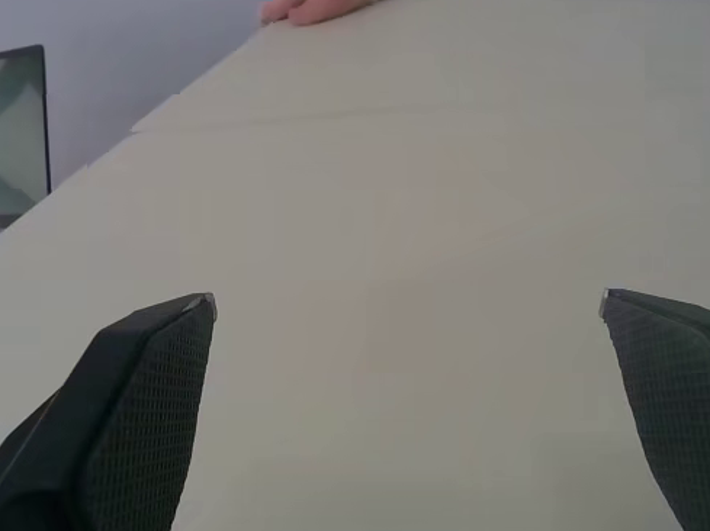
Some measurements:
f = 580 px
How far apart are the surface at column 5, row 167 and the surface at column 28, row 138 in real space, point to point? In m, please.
The distance is about 0.053m.

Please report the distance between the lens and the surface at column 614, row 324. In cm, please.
It's 9.8cm away.

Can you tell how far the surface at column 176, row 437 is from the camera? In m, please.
Looks like 0.082m.

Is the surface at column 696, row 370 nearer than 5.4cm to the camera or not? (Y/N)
N

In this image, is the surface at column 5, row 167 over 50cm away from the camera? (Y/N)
Y

